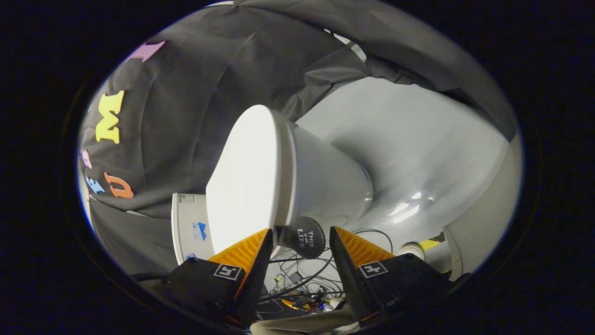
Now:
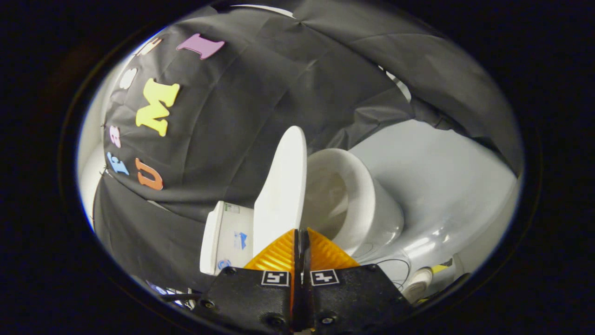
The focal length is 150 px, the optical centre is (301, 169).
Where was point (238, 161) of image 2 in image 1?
[192, 148]
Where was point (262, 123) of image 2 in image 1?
[206, 103]
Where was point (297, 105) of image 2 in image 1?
[241, 79]
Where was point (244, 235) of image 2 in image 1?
[202, 225]
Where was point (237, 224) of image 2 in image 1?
[193, 213]
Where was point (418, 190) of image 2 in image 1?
[385, 151]
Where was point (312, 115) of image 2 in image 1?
[258, 86]
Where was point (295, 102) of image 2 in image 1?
[238, 76]
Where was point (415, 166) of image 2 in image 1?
[377, 124]
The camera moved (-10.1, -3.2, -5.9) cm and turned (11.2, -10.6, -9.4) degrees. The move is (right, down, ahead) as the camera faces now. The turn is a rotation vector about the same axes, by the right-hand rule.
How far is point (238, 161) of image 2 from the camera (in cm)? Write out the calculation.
Same point in image 1: (192, 148)
Lens distortion: too large to triangulate
Estimated depth ≈ 100.1 cm
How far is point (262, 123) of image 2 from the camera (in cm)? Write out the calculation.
Same point in image 1: (206, 103)
Lens distortion: too large to triangulate
Estimated depth ≈ 85.3 cm
